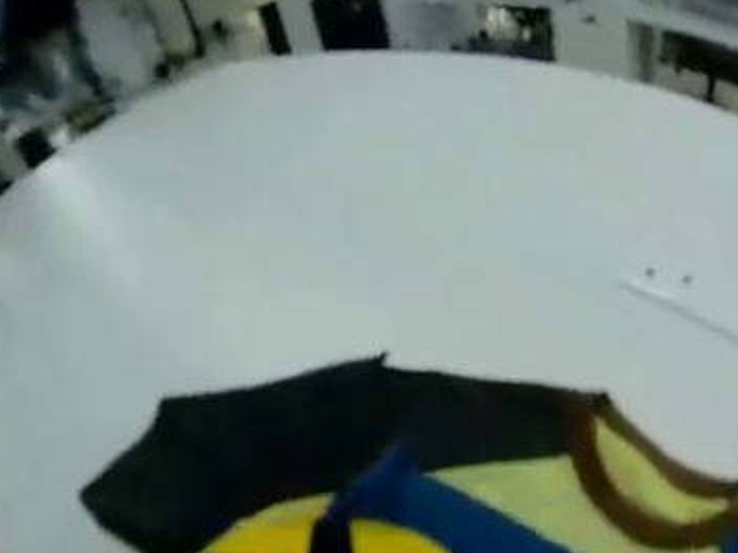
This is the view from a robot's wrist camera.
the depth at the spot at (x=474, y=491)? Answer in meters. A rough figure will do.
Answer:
0.22
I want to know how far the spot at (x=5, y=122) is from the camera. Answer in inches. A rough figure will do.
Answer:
144
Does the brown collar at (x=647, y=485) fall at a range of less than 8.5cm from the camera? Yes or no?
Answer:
No.
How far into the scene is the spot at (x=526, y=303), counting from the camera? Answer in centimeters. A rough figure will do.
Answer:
33
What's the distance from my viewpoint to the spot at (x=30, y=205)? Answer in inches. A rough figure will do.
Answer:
33
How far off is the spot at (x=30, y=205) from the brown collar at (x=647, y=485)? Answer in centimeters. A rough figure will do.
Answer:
123
